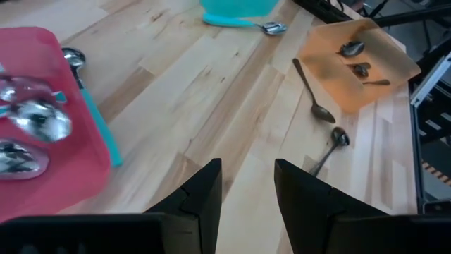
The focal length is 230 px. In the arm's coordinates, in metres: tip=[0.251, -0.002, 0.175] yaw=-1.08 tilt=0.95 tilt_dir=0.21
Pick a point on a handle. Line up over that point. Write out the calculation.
Handle: at (216, 20)
Spot straight below the gripper: (179, 225)
Error right in the picture ~ 0.029 m
Error up in the picture ~ 0.370 m
Picture right, in the arm's axes = (cos(yaw), sin(yaw)) = (cos(-1.08), sin(-1.08)) = (0.471, -0.882)
Picture up, in the arm's axes = (-sin(yaw), cos(yaw)) = (0.882, 0.471)
Move = error right * picture right + error up * picture up = 0.029 * (0.471, -0.882) + 0.370 * (0.882, 0.471) = (0.340, 0.149) m
New position = tip + move = (0.251, -0.002) + (0.340, 0.149) = (0.591, 0.147) m
Distance to move = sqrt(0.340**2 + 0.149**2) = 0.371 m
Lined up before moving (within 0.02 m)? 0.371 >= 0.02, so no
